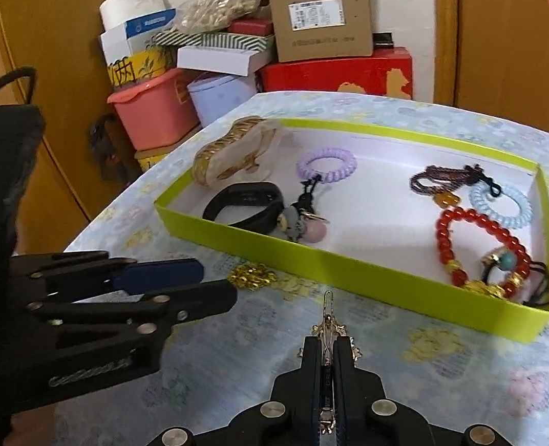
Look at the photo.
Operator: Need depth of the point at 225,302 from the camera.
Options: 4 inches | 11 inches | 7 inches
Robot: 7 inches
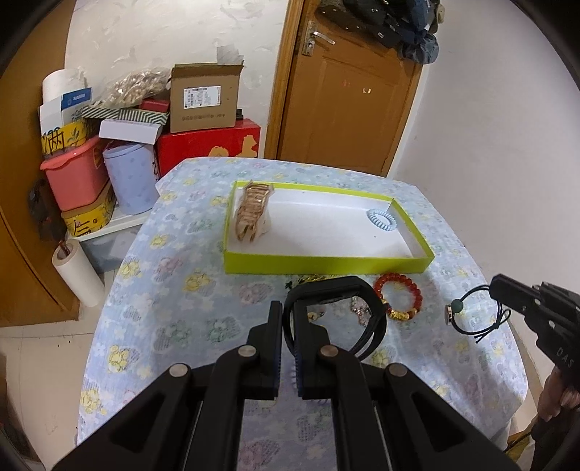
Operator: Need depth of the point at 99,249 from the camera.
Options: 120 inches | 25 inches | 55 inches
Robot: 25 inches
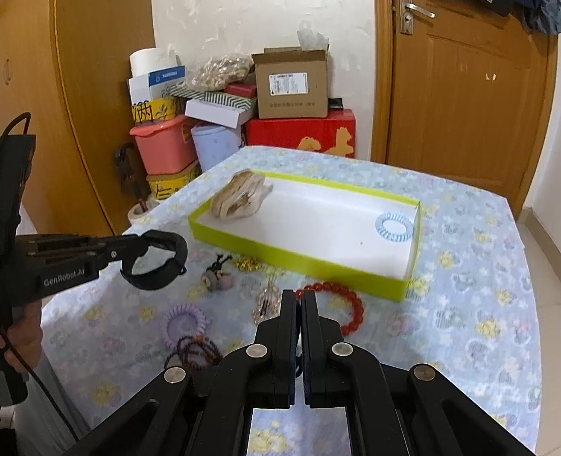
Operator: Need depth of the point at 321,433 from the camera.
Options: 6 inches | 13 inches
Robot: 6 inches
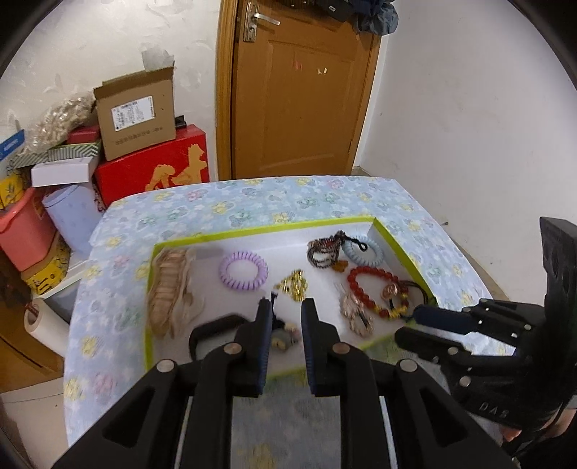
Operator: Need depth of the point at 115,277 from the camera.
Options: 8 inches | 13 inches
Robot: 8 inches
